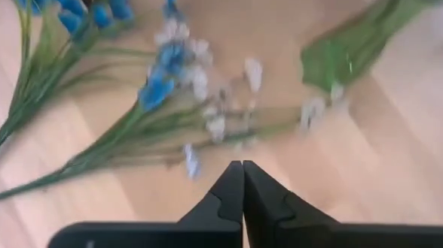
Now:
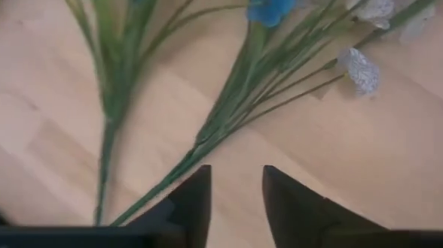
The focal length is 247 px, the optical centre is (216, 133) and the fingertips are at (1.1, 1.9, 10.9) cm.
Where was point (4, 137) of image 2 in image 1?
out of view
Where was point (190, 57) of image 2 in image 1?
[93, 101]
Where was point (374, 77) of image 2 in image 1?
[198, 170]
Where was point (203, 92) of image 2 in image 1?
[90, 129]
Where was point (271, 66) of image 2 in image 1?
[138, 134]
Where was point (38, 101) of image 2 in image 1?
out of view
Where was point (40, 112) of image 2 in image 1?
out of view
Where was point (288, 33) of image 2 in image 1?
[158, 117]
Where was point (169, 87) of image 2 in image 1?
[68, 116]
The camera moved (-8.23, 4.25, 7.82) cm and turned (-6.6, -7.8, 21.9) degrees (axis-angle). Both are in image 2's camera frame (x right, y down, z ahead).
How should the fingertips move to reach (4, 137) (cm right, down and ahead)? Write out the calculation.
Same point in image 1: out of view, so can't triangulate
Depth by eye ≈ 21.3 cm
Right of the camera ≈ -18.5 cm
Down from the camera ≈ 0.4 cm
Offset = (right, down, depth) − fingertips = (-18.5, 0.4, 21.3) − (1.1, 1.9, 10.9) = (-19.6, -1.5, 10.4) cm
Between the fingers? no
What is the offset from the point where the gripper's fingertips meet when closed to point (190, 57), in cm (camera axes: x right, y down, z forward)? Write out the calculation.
Same point in image 1: (93, 101)
Lens distortion: small
Corrected for the turn = (93, 101) rotated by (6.6, 7.8, -21.9) degrees = (123, 115)
Parallax in x = 123 − 190 = -67 px
Pixels from centre = 123 − 216 = -93 px
Depth = (focal length × move right − pixels from centre × move ahead) / parallax = (247 × (-8.23) − (-93) × 7.82) / (-67) = (-2032.81 − (-727.26)) / (-67) = -1305.55 / (-67) = 19.5 cm
Right of the camera = (x − centre x) × depth / focal length = (190 − 216) × 19.5 / 247 = -2.1 cm
Down from the camera = (y − centre y) × depth / focal length = (57 − 133) × 19.5 / 247 = -6.0 cm
Offset = (right, down, depth) − fingertips = (-2.1, -6.0, 19.5) − (1.1, 1.9, 10.9) = (-3.2, -7.9, 8.6) cm
Between the fingers? no
